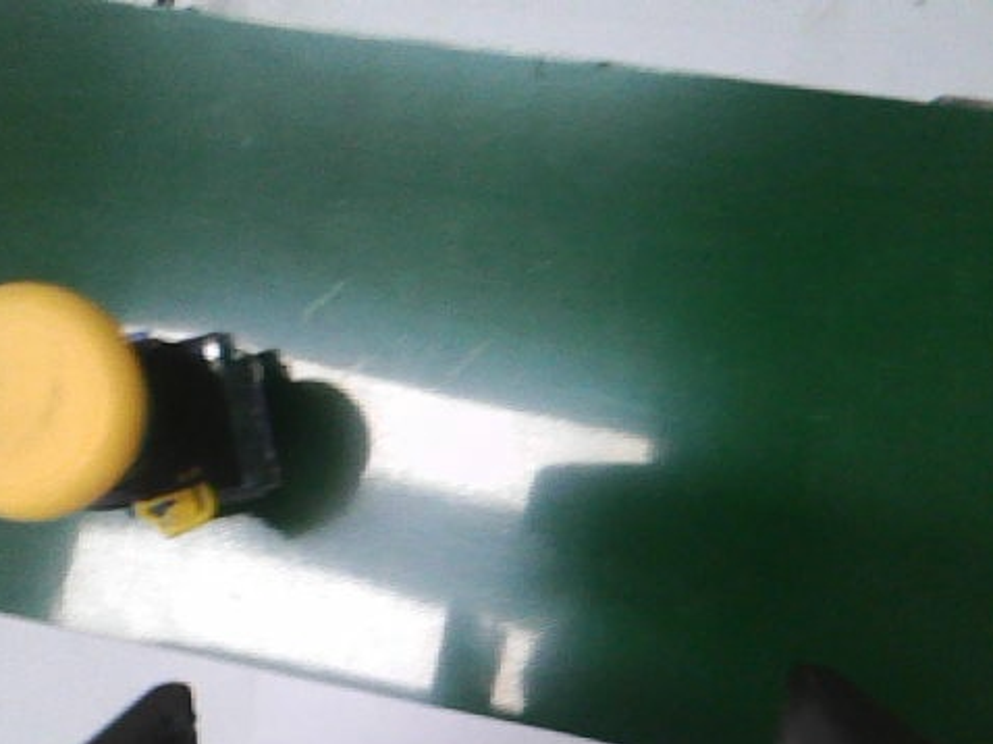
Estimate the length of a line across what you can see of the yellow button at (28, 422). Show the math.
Actual size ≈ 3.5 cm
Endpoints: (28, 283), (28, 518)
Size in the image = 518 − 283 = 235 px
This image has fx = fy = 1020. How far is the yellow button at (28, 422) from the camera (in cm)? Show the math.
Depth = focal length × actual size / size in the image = 1020 × 3.5 / 235 = 15.2 cm
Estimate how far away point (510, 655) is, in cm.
22.5
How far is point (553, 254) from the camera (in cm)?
22.5
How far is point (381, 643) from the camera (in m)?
0.23
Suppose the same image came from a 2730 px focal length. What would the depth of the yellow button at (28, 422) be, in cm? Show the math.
Depth = focal length × actual size / size in the image = 2730 × 3.5 / 235 = 40.7 cm
